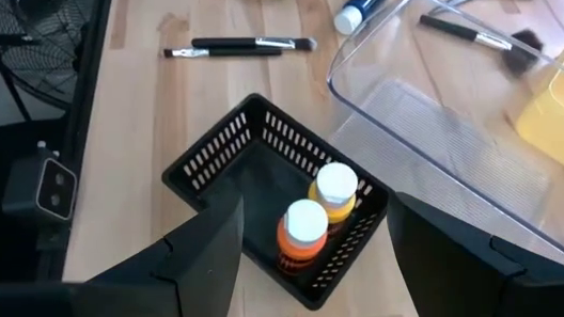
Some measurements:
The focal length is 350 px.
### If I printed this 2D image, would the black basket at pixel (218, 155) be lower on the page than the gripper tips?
No

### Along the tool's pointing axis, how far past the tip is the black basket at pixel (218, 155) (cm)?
19.7 cm

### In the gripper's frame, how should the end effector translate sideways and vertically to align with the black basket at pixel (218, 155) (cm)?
7.7 cm left, 5.6 cm down

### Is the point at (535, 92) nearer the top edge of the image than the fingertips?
Yes

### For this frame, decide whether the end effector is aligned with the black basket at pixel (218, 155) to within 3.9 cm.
No

